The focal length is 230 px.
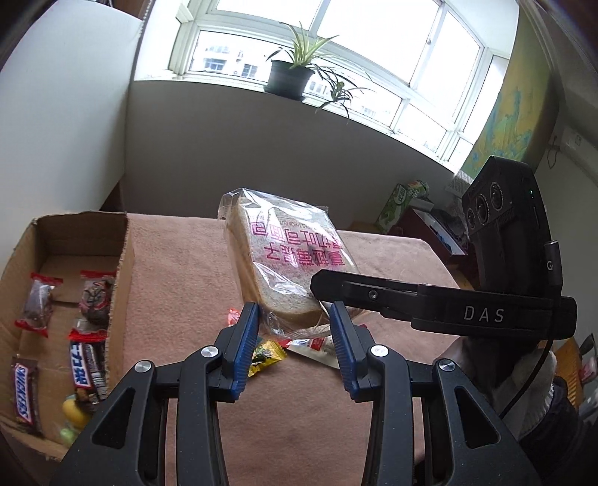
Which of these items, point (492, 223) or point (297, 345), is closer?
point (492, 223)

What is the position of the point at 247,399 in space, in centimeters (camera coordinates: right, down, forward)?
(-4.3, 13.8, 17.5)

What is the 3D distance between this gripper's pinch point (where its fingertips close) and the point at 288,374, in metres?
0.121

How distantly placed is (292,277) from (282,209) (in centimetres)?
5.4

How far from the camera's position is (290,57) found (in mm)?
527

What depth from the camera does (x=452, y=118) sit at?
1.535 m

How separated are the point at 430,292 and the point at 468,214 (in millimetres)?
122

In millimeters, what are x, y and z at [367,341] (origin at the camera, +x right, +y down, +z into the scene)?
(29, 37, 82)

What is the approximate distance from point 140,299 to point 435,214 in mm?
1210

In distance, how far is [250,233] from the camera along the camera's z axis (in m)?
0.133

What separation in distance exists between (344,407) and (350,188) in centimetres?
84.9

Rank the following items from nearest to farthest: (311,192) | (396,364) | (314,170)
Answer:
(396,364), (314,170), (311,192)

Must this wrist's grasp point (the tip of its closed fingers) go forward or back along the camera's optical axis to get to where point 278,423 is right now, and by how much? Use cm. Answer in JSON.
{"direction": "forward", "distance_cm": 3.4}

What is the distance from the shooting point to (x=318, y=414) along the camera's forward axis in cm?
18.1

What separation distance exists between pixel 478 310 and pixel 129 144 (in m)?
0.834

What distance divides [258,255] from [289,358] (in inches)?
5.81

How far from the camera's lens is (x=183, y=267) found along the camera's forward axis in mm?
265

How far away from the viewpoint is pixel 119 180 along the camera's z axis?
584 mm

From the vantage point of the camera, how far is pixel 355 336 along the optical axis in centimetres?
8.4

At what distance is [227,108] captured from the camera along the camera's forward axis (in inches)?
22.68

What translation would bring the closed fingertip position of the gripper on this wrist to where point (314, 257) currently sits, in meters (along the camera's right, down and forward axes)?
(0.013, -0.029, 0.016)

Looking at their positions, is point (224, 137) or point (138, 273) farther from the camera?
point (224, 137)

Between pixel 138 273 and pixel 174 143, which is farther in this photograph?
pixel 174 143

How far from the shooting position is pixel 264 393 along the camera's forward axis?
0.185m

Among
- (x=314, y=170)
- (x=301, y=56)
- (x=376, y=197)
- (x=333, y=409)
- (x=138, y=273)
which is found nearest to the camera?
(x=333, y=409)

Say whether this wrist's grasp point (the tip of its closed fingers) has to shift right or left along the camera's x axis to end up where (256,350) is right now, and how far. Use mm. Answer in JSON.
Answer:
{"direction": "left", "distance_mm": 37}

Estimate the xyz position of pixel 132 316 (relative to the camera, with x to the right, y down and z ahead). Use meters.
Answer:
(-0.172, 0.072, 0.193)
